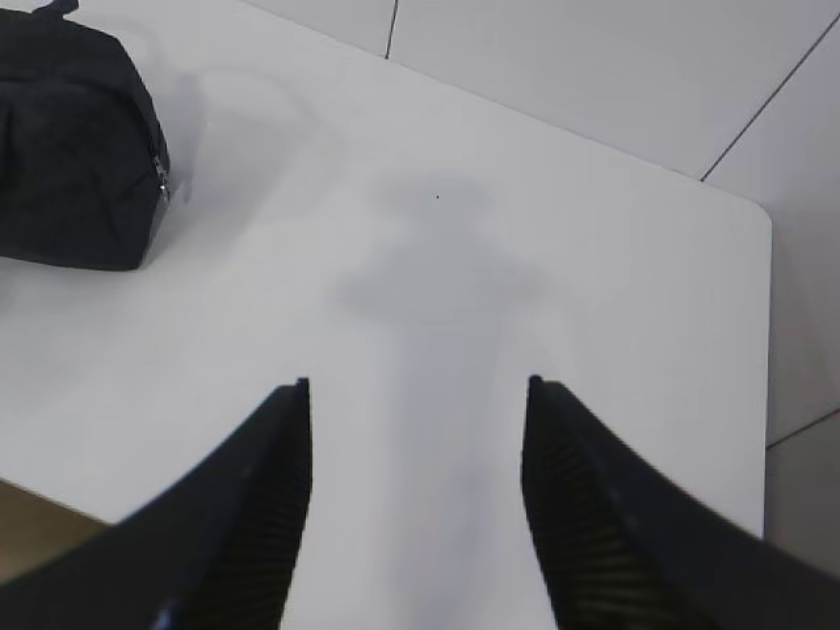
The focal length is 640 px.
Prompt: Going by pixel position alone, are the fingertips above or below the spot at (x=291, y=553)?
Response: above

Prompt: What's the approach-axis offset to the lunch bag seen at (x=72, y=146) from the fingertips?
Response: 0.378m

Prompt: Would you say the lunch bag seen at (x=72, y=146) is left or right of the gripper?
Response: left

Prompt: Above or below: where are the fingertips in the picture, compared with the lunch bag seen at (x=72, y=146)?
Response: below

